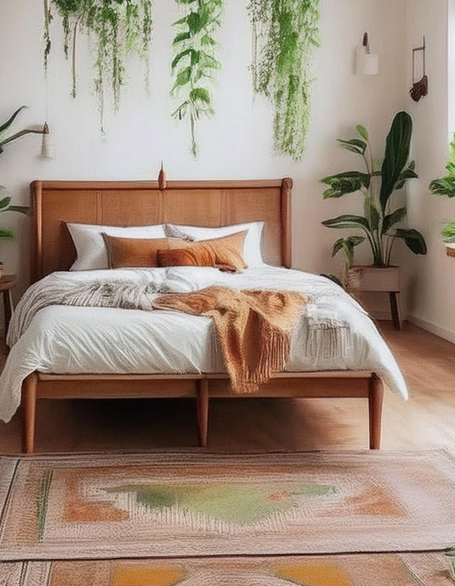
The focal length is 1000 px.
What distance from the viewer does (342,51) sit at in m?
7.23

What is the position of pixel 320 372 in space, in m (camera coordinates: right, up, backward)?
(0.38, -0.33, -4.14)

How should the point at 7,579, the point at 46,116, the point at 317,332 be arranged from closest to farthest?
the point at 7,579, the point at 317,332, the point at 46,116

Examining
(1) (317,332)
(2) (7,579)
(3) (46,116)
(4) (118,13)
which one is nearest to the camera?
(2) (7,579)

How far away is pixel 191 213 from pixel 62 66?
138 cm

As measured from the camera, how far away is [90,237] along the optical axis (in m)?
6.48

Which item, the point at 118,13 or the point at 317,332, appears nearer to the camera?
the point at 118,13

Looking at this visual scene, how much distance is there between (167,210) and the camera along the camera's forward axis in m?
6.93

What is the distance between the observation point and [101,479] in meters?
3.75

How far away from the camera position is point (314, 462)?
13.1 feet

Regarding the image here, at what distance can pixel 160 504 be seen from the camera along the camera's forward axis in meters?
3.46

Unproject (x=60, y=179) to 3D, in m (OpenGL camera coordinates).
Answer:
(-1.18, 0.81, -7.07)

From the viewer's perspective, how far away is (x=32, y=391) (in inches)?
159

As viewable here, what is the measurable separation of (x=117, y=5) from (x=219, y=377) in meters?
1.53

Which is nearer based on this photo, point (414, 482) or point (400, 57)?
point (414, 482)

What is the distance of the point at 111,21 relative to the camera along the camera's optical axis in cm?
323

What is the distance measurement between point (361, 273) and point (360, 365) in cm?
296

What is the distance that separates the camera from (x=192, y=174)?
23.4 feet

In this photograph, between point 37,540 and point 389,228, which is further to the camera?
point 389,228

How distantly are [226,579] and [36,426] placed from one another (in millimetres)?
1947

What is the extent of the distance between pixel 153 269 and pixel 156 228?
0.82 meters

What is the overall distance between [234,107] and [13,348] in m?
3.41

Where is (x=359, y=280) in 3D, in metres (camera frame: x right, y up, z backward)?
(0.91, 0.09, -7.02)
